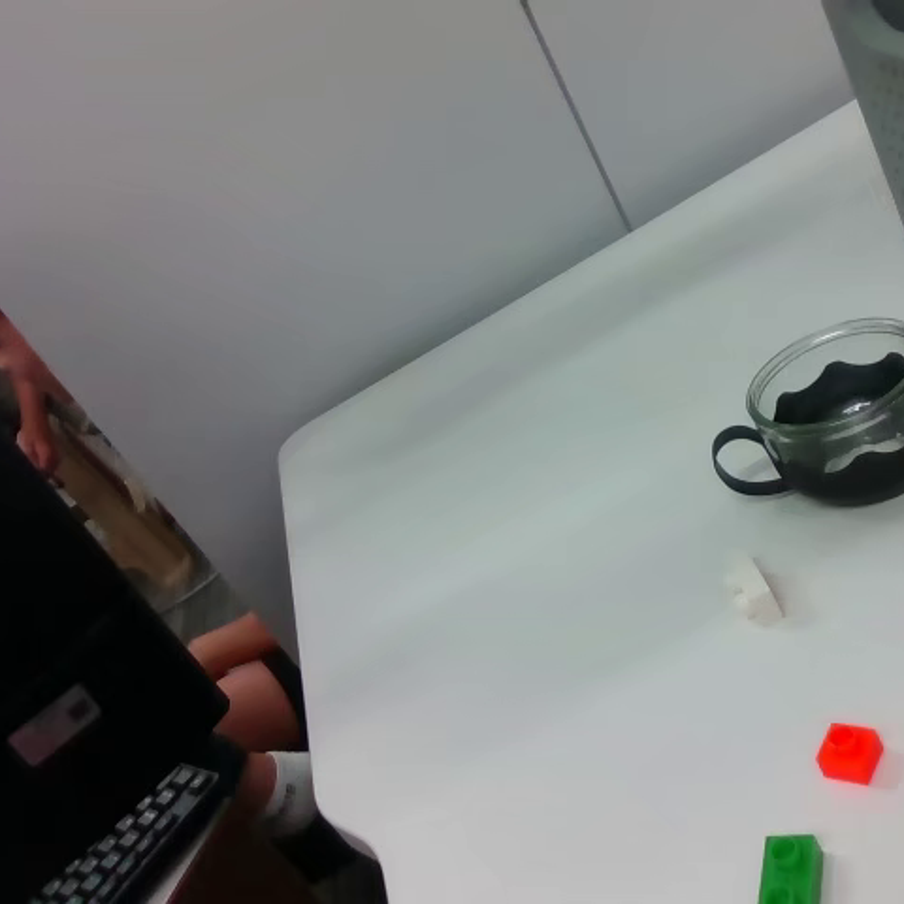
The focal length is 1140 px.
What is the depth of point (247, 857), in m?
0.875
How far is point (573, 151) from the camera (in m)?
0.806
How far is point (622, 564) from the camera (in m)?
0.519
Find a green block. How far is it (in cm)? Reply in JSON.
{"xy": [790, 855], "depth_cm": 34.7}
